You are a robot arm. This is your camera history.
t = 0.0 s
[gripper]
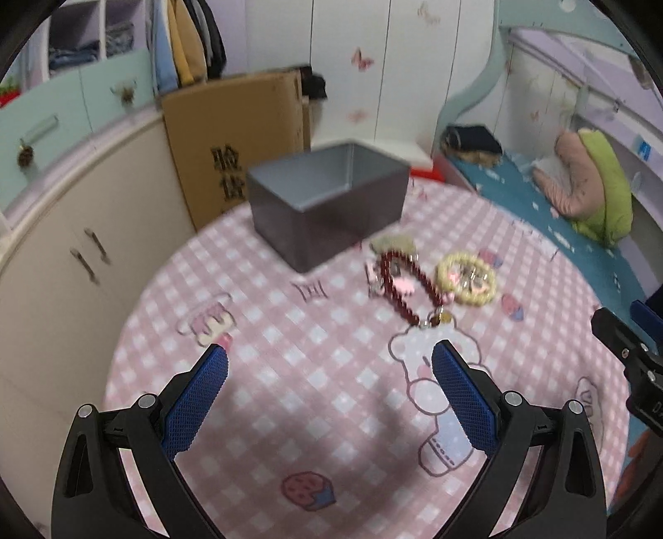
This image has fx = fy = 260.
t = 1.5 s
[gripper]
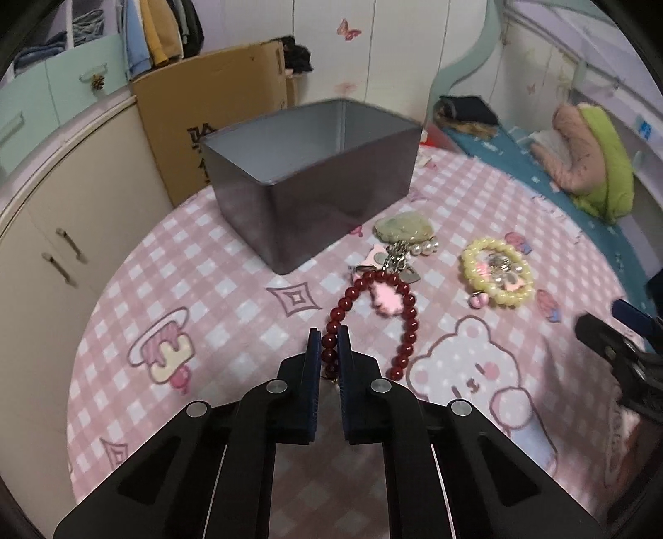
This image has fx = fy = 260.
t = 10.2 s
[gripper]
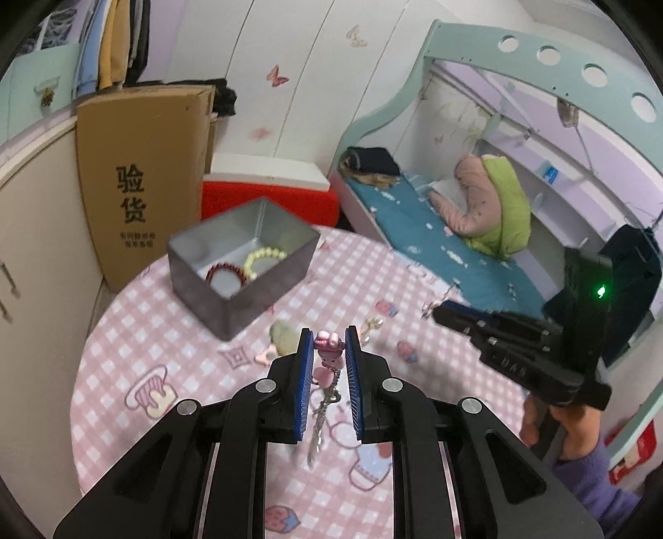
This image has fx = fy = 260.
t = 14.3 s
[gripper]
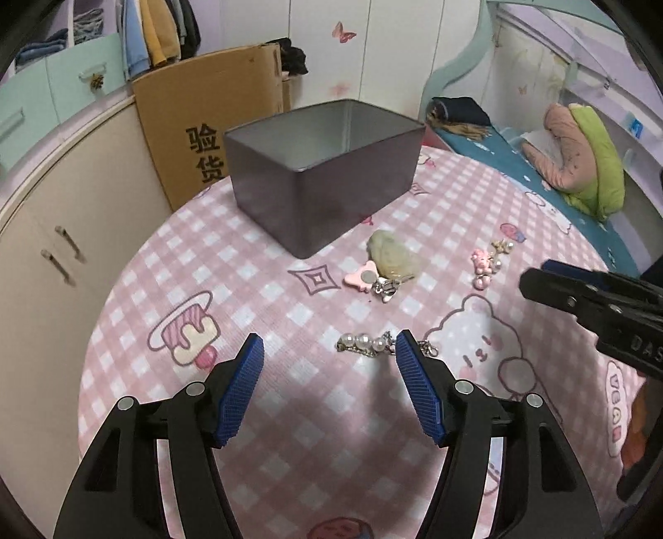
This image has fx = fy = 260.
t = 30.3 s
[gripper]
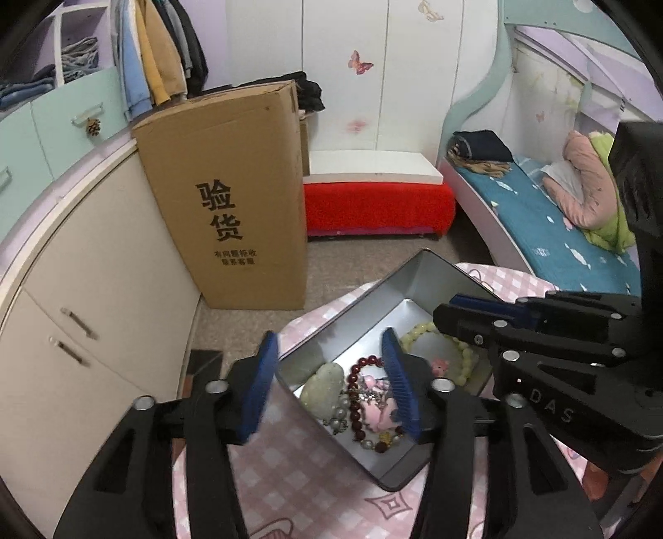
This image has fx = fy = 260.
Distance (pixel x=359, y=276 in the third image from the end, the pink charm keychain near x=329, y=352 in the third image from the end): 25 centimetres
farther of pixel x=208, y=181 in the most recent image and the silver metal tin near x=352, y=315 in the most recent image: Pixel x=208, y=181 in the most recent image
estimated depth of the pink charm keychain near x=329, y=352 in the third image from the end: 12 centimetres
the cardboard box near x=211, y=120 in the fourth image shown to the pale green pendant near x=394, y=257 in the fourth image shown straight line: 75 centimetres
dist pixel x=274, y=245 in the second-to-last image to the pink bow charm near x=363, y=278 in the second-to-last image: 7 centimetres
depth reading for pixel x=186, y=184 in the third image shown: 70 centimetres
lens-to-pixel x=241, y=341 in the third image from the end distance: 24 centimetres
